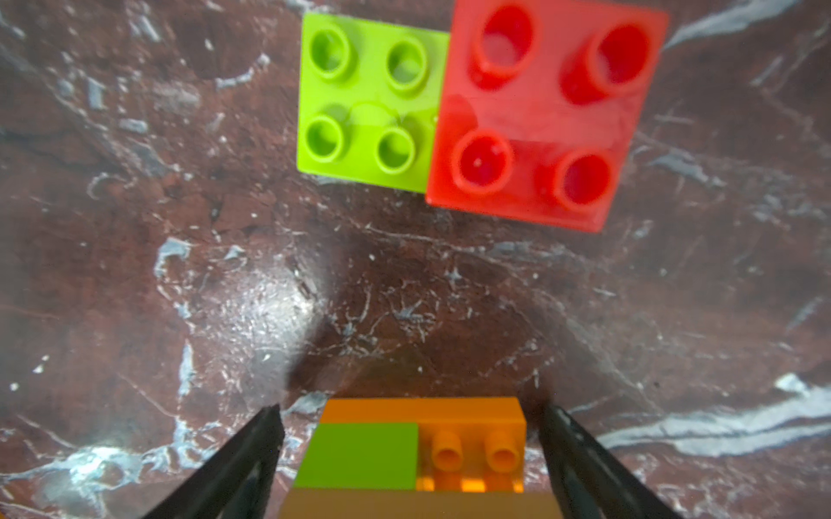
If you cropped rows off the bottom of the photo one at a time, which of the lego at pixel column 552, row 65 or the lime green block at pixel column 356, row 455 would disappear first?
the lime green block

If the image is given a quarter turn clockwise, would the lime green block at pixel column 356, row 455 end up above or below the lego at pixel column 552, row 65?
above

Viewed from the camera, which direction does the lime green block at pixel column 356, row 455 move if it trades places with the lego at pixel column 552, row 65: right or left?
right

